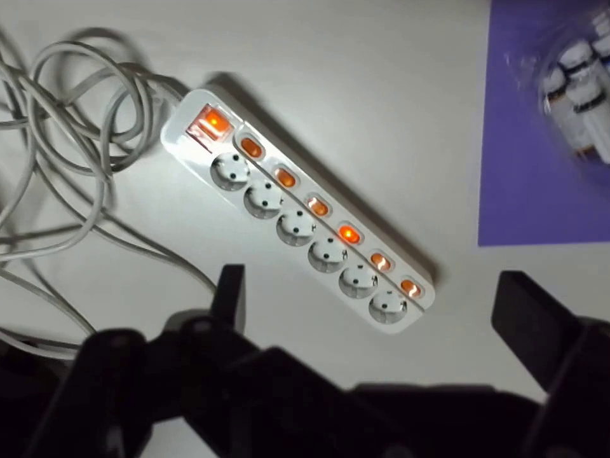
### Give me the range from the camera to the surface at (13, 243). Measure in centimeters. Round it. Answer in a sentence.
Looking through the camera, the surface at (13, 243) is about 54 cm away.

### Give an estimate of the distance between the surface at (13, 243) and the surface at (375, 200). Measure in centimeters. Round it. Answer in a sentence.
A string stretched from the surface at (13, 243) to the surface at (375, 200) would measure 43 cm.

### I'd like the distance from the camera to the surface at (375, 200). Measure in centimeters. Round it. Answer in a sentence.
The camera's distance to the surface at (375, 200) comes out to 48 cm.

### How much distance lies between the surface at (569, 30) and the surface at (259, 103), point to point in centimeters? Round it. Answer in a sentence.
In the real scene, the surface at (569, 30) and the surface at (259, 103) are separated by 27 cm, point to point.

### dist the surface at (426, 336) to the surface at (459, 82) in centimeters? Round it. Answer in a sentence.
The real-world distance between the surface at (426, 336) and the surface at (459, 82) is approximately 28 cm.

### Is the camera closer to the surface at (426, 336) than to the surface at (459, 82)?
no

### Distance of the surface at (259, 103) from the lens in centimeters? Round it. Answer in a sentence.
The surface at (259, 103) has a depth from the camera of 45 cm.

